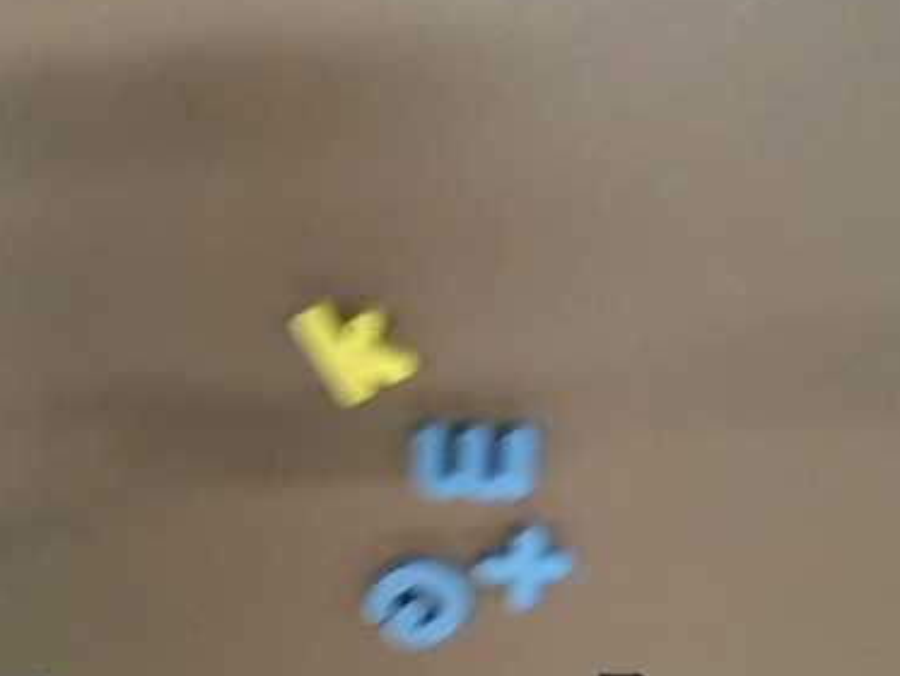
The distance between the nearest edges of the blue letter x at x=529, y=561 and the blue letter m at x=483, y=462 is 0.012 metres.
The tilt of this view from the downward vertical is 20 deg.
